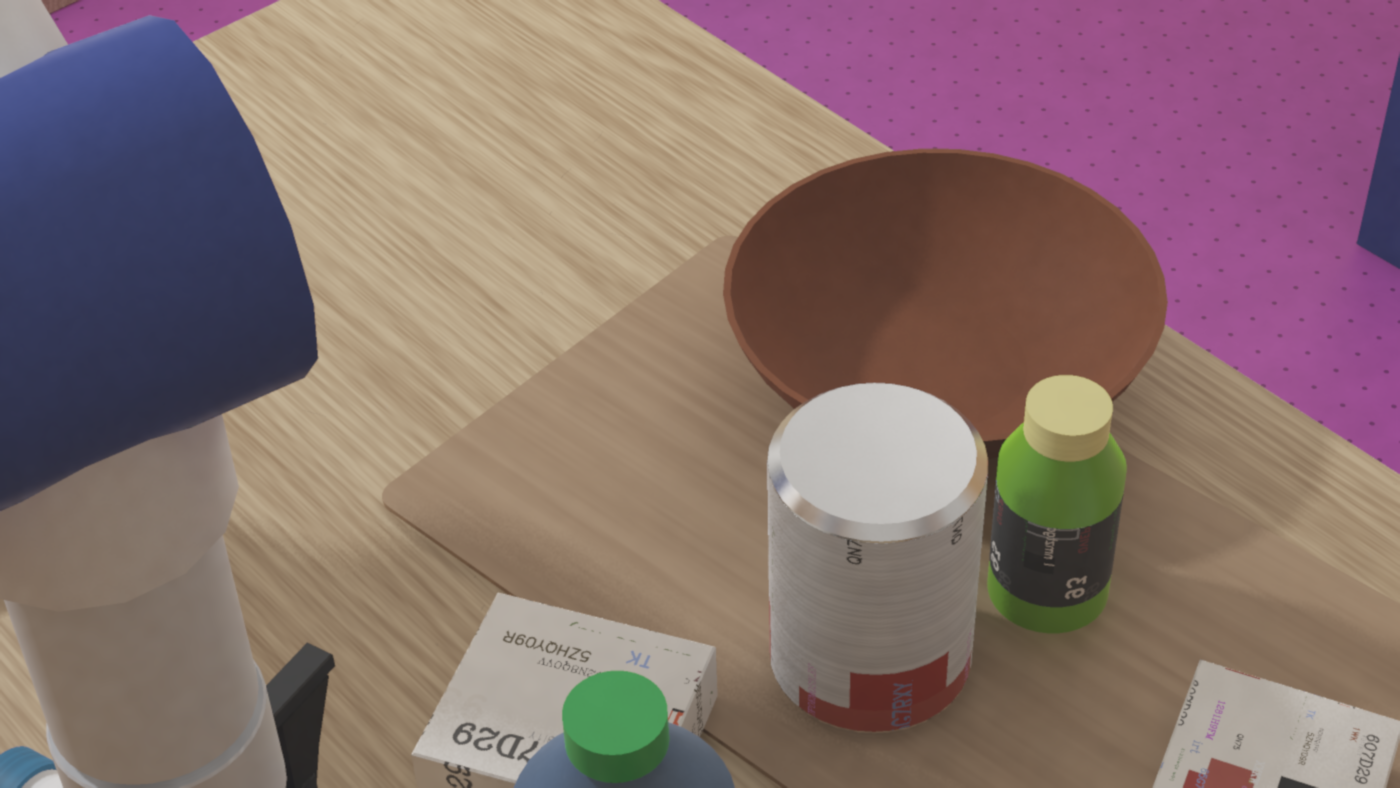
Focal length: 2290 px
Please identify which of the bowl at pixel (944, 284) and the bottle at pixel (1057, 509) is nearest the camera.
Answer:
bottle
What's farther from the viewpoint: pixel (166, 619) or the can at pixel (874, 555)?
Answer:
can at pixel (874, 555)
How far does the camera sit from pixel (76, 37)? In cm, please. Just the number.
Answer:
276.6
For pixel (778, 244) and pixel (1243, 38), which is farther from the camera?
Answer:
pixel (1243, 38)
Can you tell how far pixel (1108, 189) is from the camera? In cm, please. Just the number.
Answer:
250.4
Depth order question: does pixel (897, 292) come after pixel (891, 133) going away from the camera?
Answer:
no
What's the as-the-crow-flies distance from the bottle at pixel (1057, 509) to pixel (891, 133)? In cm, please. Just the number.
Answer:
181.5
